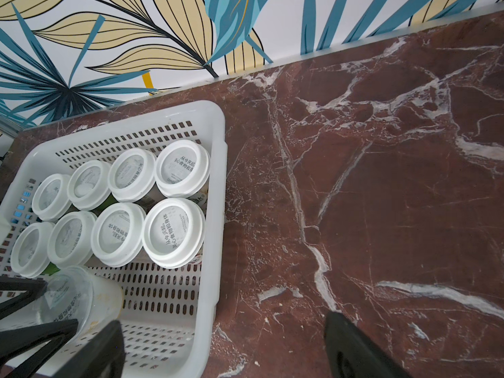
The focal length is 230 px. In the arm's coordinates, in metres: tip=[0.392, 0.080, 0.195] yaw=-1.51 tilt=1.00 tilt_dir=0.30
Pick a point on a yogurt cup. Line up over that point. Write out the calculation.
Yogurt cup: pixel (174, 223)
Spot straight below the gripper: (282, 326)
Error right in the image ≈ -0.099 m
Error up in the image ≈ 0.093 m
Image right, in the arm's axes = (cos(yaw), sin(yaw)) = (cos(-1.51), sin(-1.51)) = (0.061, -0.998)
Image up, in the arm's axes = (-sin(yaw), cos(yaw)) = (0.998, 0.061)
Move = error right × image right + error up × image up = -0.099 × (0.061, -0.998) + 0.093 × (0.998, 0.061) = (0.087, 0.104) m
Goal = tip + move = (0.392, 0.080) + (0.087, 0.104) = (0.479, 0.184) m
Length of the move = √(0.087² + 0.104²) = 0.136 m
Already lined up (within 0.02 m)? 0.136 ≥ 0.02, so no
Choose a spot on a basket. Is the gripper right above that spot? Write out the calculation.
Basket: pixel (169, 303)
Spot straight below the gripper: (282, 326)
Error right in the image ≈ -0.140 m
Error up in the image ≈ 0.023 m
Image right, in the arm's axes = (cos(yaw), sin(yaw)) = (cos(-1.51), sin(-1.51)) = (0.061, -0.998)
Image up, in the arm's axes = (-sin(yaw), cos(yaw)) = (0.998, 0.061)
Move = error right × image right + error up × image up = -0.140 × (0.061, -0.998) + 0.023 × (0.998, 0.061) = (0.014, 0.141) m
Goal = tip + move = (0.392, 0.080) + (0.014, 0.141) = (0.406, 0.221) m
Length of the move = √(0.014² + 0.141²) = 0.142 m
Lined up (within 0.02 m)? 0.142 ≥ 0.02, so no
